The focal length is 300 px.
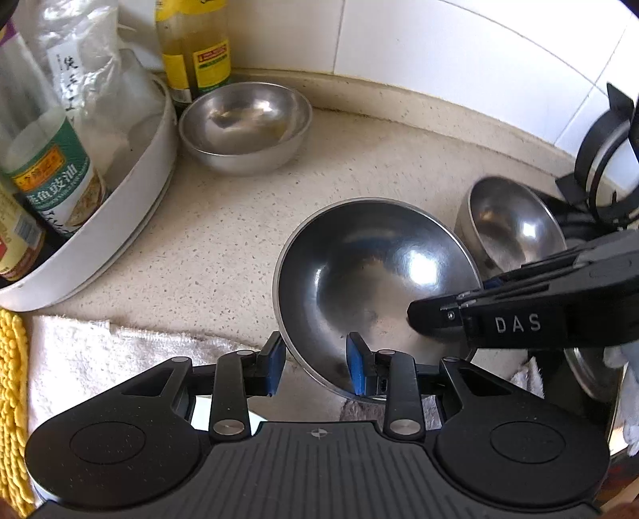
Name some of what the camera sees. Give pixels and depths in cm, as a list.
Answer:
- oil bottle (196, 52): 19.2 cm
- steel bowl (372, 272): 18.3 cm
- white towel (100, 351): 17.5 cm

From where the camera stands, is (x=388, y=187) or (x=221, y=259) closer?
(x=221, y=259)

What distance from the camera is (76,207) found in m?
0.15

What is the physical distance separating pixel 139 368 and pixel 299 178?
208mm

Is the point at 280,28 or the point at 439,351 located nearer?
the point at 439,351

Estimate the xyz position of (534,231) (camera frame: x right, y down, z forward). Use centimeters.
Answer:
(19.4, -3.3, 22.0)

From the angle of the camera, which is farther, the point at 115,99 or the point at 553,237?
the point at 553,237

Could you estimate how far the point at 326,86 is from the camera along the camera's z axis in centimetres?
28.8

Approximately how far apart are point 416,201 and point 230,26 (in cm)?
26.7

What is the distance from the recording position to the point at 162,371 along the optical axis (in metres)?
0.08

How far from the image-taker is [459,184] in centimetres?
29.4

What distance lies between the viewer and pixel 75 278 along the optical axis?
6.37 inches

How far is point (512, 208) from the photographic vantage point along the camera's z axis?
235 mm

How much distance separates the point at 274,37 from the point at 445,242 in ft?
0.88

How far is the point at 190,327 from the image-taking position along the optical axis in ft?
0.64

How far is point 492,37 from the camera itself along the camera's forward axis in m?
0.20

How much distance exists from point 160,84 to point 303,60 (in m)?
0.15

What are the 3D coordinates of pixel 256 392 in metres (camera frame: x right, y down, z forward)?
(-0.022, 0.044, 0.098)
